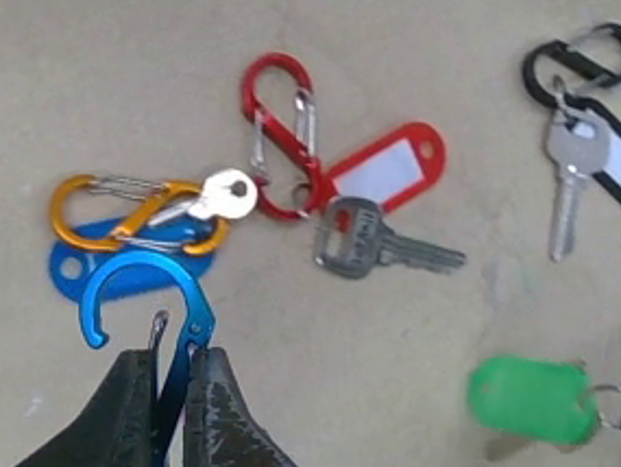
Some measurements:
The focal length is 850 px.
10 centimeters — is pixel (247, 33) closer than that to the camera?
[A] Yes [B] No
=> B
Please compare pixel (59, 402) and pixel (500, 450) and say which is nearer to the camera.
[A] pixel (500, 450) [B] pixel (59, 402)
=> B
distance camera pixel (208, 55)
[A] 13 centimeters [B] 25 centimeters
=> B
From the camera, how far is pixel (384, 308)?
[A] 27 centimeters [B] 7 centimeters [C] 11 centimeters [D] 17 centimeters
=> A
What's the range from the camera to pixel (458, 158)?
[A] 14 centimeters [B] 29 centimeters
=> B
